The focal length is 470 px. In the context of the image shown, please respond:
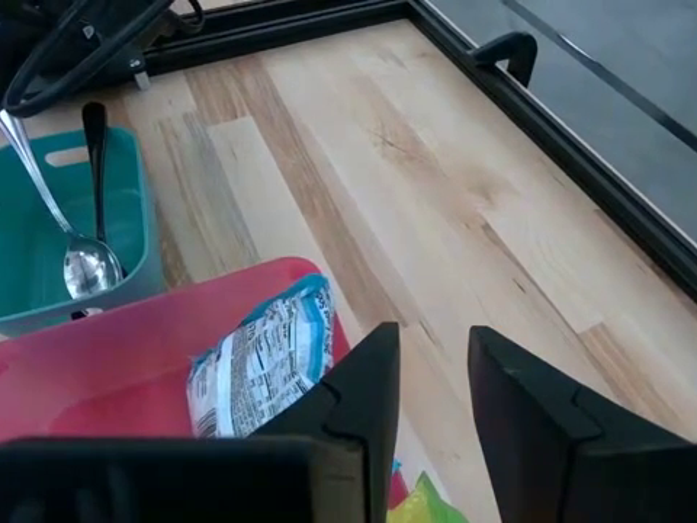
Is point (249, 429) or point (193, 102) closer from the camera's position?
point (249, 429)

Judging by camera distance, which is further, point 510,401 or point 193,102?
point 193,102

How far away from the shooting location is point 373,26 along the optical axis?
0.56 m

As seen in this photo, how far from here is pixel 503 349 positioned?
86 millimetres

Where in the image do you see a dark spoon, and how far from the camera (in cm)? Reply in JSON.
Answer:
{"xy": [95, 146], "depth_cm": 35.8}

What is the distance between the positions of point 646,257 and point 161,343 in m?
0.35

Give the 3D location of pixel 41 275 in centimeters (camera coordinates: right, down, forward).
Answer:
(-22.0, 1.0, 35.9)

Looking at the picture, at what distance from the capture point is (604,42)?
216.1 centimetres

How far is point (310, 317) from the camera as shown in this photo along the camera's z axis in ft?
0.77

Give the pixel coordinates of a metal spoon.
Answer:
(57, 218)

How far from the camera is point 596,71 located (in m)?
2.01

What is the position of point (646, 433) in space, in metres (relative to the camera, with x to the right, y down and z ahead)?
(0.038, 0.022, 0.056)

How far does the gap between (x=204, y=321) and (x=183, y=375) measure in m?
0.04

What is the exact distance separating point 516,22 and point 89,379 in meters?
2.56

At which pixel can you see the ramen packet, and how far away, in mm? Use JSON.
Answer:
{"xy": [253, 362], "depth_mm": 237}

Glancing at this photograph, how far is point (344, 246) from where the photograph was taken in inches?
14.39

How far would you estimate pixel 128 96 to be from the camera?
1.605ft

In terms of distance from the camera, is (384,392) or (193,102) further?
(193,102)

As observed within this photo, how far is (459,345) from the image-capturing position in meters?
0.31

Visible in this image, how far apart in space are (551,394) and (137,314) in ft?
0.81
